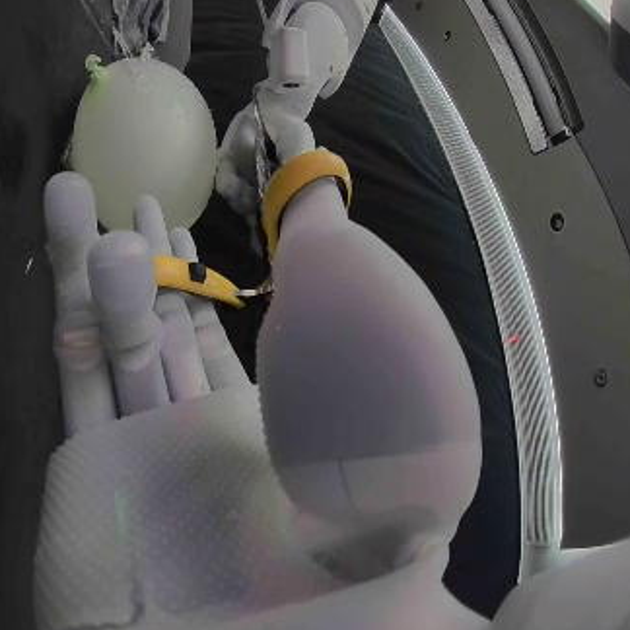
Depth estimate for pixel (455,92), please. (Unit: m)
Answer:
It's about 1.445 m away.
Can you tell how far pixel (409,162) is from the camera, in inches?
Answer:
55.0 in or so.
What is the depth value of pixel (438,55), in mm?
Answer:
Depth: 1508 mm.
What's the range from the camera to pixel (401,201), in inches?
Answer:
Roughly 49.4 in from the viewpoint.
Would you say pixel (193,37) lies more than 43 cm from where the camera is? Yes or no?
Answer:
Yes.
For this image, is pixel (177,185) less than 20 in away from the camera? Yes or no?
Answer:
Yes.
